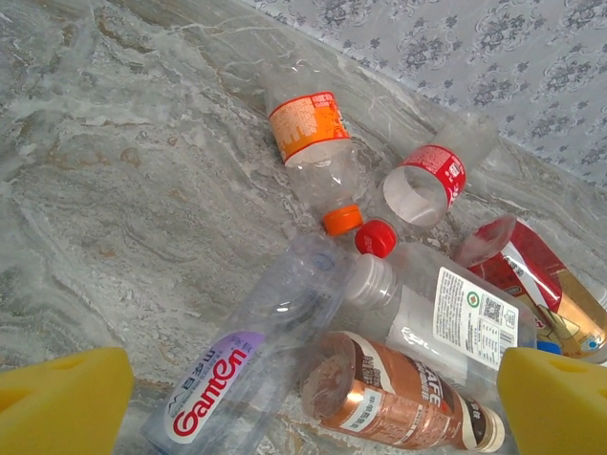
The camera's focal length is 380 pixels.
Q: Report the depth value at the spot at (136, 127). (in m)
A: 0.283 m
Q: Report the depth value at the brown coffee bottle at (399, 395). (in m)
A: 0.218 m
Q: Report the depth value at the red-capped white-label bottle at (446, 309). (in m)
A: 0.277 m
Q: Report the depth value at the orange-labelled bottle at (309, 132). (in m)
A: 0.294 m
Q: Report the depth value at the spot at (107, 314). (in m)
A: 0.225 m
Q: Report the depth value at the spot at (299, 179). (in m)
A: 0.315 m
